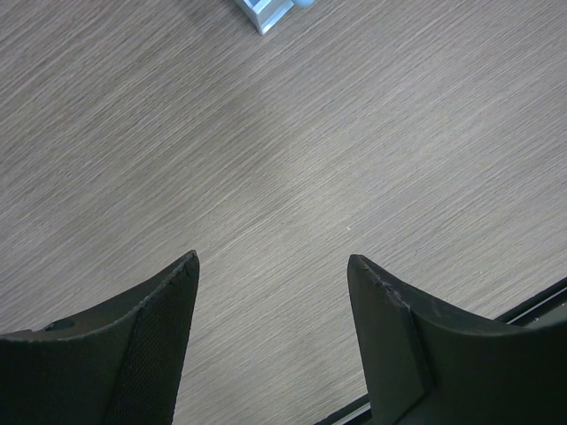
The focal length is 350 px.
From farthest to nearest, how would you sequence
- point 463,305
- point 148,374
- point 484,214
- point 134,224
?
point 463,305 > point 484,214 > point 134,224 > point 148,374

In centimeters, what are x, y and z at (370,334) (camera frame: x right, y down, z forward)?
(2.8, 3.9, 11.4)

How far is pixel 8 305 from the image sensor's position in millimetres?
316

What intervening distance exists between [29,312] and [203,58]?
0.28 meters

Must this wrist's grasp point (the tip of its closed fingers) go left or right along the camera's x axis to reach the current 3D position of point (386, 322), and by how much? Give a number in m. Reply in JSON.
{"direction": "right", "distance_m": 0.032}

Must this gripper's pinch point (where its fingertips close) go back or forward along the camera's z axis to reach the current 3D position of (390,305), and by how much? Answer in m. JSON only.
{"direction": "back", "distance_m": 0.055}

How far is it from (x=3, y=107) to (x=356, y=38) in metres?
0.28

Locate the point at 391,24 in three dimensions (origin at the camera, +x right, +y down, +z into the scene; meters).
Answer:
(0.084, -0.149, 0.270)

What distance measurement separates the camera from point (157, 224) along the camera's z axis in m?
0.30

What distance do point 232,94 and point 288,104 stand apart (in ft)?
0.15

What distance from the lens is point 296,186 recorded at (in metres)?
0.30

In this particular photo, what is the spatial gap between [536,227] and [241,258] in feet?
0.93

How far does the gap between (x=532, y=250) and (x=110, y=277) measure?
0.40m

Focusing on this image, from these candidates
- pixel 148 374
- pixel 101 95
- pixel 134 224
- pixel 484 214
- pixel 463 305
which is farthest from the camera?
pixel 463 305

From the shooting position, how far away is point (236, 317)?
336mm

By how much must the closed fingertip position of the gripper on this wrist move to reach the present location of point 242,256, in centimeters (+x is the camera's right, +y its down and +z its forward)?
(-3.5, 2.0, 16.8)

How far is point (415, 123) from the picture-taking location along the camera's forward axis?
294 mm

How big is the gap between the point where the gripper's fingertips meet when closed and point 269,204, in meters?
0.16

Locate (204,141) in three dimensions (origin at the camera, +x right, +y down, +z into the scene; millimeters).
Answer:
(-66, -60, 286)

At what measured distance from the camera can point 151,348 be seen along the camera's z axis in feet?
0.29

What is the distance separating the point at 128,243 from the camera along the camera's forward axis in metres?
0.31

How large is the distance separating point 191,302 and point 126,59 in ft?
0.72

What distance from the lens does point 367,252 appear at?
326 mm

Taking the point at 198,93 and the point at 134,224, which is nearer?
the point at 198,93

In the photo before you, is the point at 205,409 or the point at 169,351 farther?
the point at 205,409

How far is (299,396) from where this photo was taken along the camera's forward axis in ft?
1.21

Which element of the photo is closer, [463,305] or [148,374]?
[148,374]
